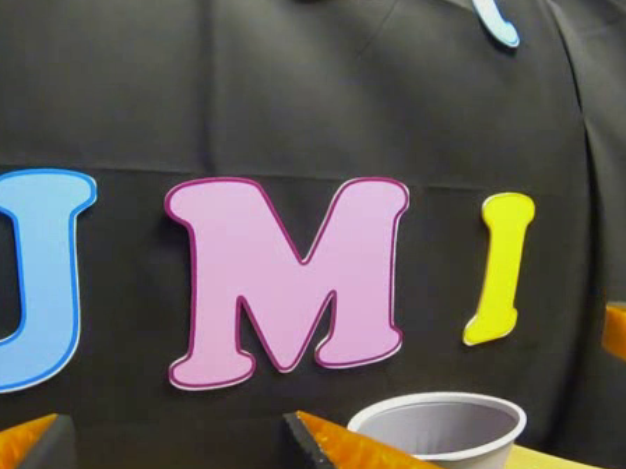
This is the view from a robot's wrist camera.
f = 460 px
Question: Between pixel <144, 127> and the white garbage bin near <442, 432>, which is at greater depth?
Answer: The white garbage bin near <442, 432>.

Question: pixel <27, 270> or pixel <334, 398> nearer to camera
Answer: Pixel <27, 270>.

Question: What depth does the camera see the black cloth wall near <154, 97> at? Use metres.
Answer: 0.482 meters.

